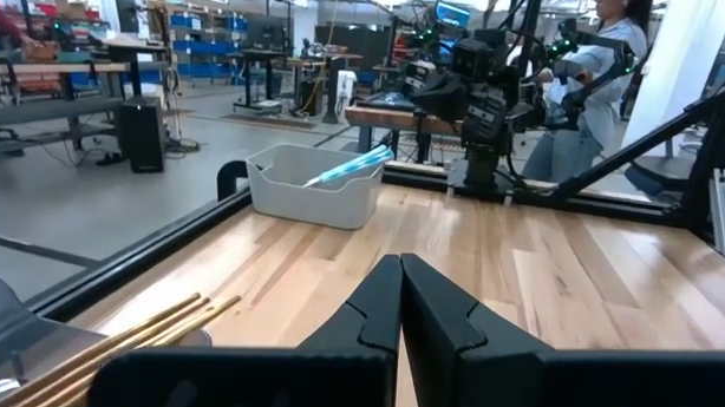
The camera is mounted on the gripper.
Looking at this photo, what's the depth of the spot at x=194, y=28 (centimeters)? ~507.8 cm.
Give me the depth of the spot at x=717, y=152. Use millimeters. ~602 mm.
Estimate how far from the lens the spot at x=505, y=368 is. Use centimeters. ~4.4 cm.
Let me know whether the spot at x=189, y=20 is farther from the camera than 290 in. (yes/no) No.
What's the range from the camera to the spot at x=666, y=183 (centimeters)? ~212.5 cm.
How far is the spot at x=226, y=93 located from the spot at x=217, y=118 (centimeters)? ~64.1 cm.
